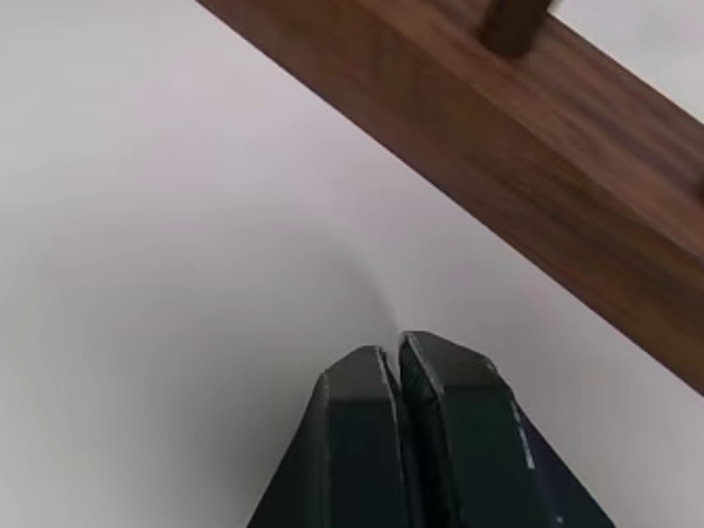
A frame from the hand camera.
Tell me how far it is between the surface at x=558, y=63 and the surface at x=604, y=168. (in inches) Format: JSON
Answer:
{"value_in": 0.7}
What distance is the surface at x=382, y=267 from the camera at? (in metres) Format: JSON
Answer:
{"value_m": 0.121}
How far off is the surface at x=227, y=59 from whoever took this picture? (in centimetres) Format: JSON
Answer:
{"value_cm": 13.8}
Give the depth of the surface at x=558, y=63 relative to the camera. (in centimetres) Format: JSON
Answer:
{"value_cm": 11.8}
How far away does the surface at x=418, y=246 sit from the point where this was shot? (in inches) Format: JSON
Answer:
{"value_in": 4.9}
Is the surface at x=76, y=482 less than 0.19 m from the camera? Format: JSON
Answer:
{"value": true}
